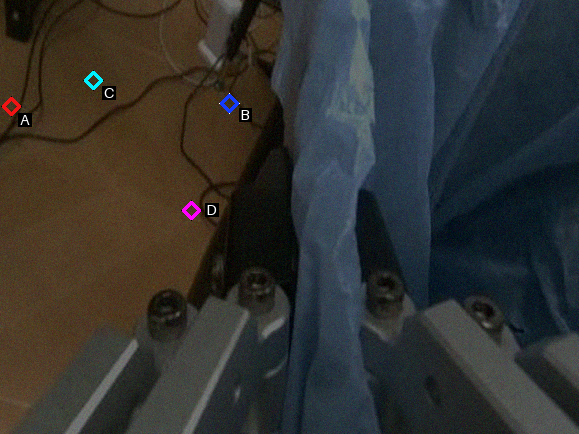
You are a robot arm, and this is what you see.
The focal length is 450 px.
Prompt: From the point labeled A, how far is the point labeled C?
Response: roughly 0.206m

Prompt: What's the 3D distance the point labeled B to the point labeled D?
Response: roughly 0.332m

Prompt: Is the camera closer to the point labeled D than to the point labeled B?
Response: yes

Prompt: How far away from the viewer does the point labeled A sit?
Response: roughly 0.984m

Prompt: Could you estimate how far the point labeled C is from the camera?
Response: roughly 1.116m

